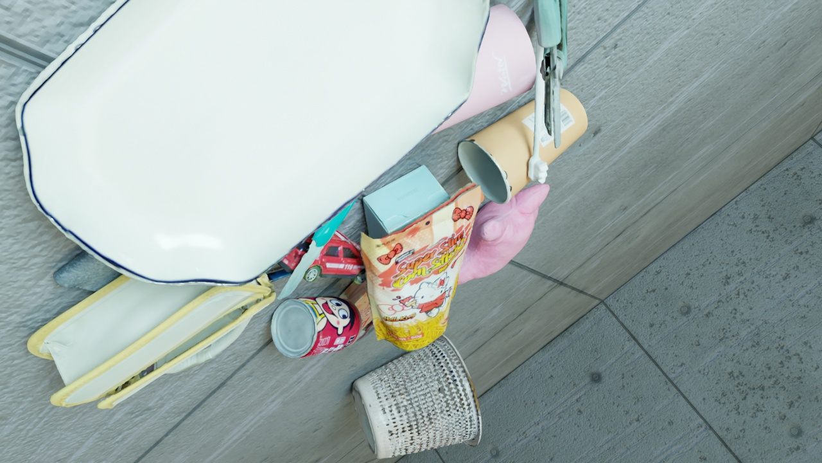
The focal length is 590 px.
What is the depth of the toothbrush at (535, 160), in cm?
53.2
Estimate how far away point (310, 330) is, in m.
0.656
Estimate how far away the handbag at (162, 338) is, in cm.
49.4
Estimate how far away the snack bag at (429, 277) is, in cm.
61.2
